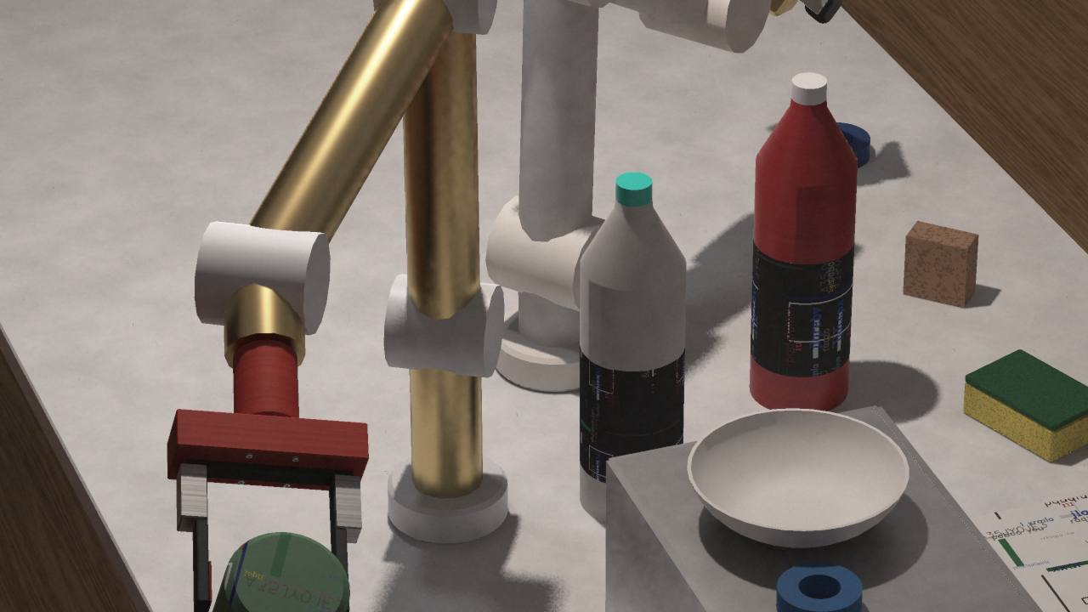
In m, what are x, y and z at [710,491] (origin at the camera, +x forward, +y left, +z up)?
(3.171, -0.129, -0.145)

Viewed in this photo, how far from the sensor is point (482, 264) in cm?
381.6

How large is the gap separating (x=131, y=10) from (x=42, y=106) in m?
0.222

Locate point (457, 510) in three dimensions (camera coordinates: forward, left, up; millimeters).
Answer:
(3405, 72, -171)

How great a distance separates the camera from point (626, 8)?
4265 millimetres

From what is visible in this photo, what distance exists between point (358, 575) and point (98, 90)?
903mm

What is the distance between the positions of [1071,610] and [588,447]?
0.425m

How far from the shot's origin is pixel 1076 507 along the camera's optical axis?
346.6 centimetres

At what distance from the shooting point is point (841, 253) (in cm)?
352.0

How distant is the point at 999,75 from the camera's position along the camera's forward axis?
5471mm

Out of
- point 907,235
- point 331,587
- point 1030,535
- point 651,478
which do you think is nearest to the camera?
point 331,587

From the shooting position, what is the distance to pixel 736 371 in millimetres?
3654

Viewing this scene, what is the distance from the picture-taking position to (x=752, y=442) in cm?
322.0

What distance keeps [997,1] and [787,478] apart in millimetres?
2545

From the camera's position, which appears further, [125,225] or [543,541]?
[125,225]

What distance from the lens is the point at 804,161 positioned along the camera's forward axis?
3470 mm

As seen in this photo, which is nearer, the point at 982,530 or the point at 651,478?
the point at 651,478
